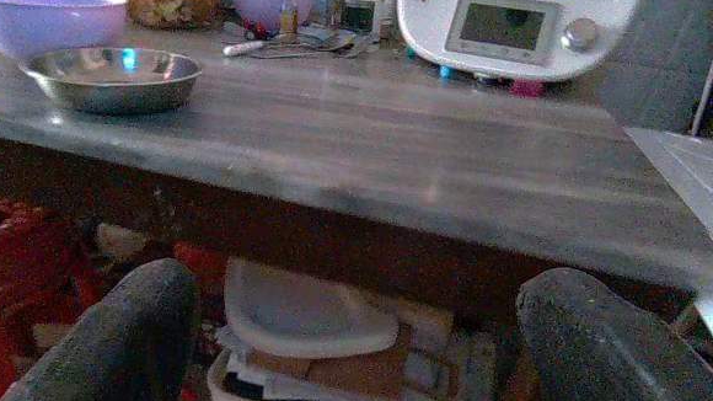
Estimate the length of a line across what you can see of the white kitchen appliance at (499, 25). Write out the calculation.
Physical size ≈ 27.2 cm
Endpoints: (400, 25), (627, 25)
Size in pixels = 627 - 400 = 227 px
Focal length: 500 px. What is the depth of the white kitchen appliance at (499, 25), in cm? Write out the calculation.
Distance = focal length · physical size / size in pixels = 500 · 27.2 / 227 = 59.9 cm
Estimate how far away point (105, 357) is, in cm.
6.6
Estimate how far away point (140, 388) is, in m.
0.072
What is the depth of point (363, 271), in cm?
34.1
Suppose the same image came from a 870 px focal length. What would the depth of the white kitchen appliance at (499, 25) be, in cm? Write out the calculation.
Distance = focal length · physical size / size in pixels = 870 · 27.2 / 227 = 104.2 cm
